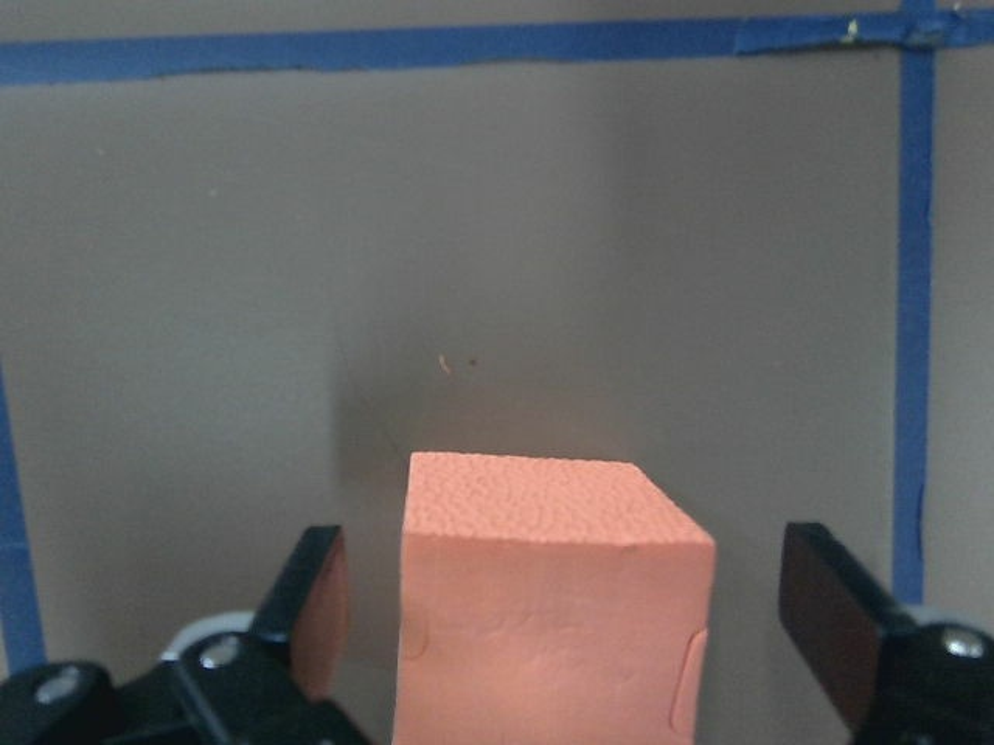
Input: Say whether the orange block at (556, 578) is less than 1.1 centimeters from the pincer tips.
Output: no
